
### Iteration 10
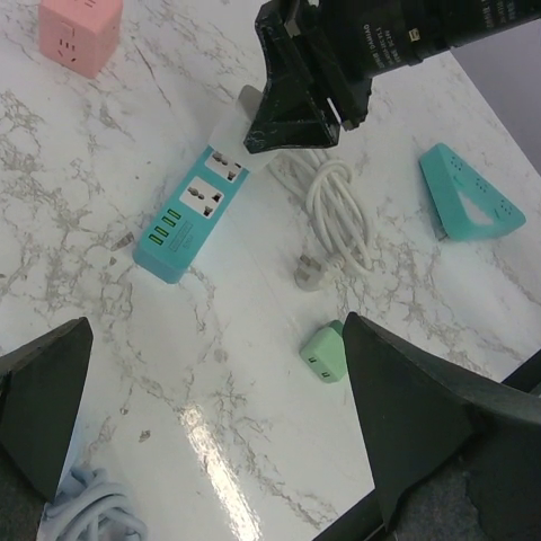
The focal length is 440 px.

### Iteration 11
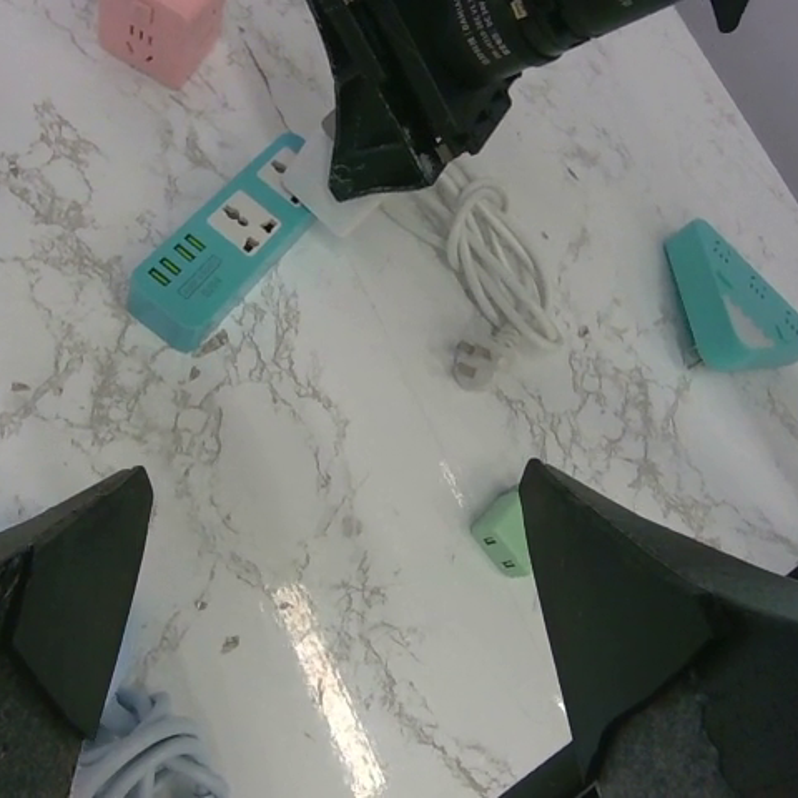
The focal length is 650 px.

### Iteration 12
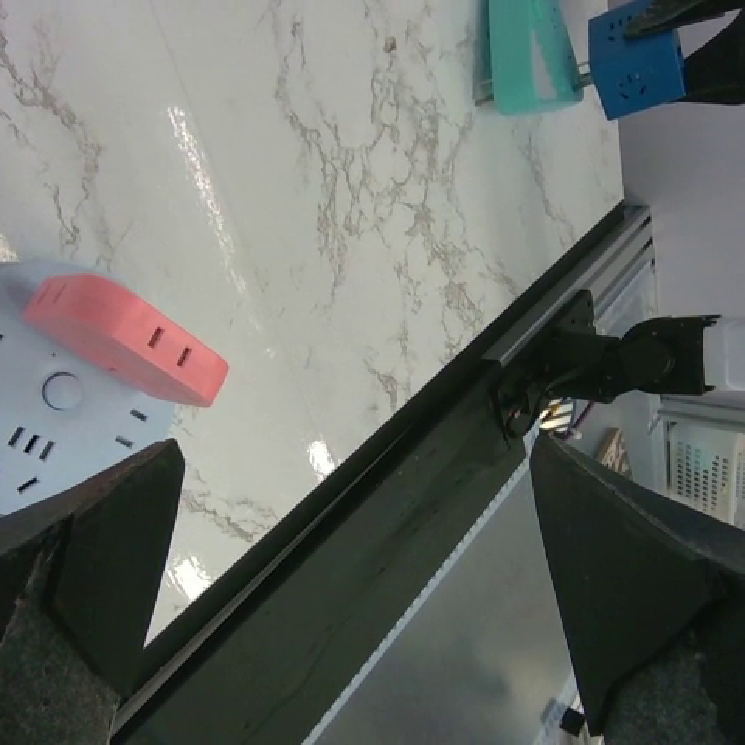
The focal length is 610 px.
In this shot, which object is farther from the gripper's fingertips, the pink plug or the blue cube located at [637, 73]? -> the blue cube
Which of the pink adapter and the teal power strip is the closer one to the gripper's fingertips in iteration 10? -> the teal power strip
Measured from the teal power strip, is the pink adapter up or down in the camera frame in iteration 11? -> up
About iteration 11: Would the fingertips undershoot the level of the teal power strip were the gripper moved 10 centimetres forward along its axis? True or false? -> true
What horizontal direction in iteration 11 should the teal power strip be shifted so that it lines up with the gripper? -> right
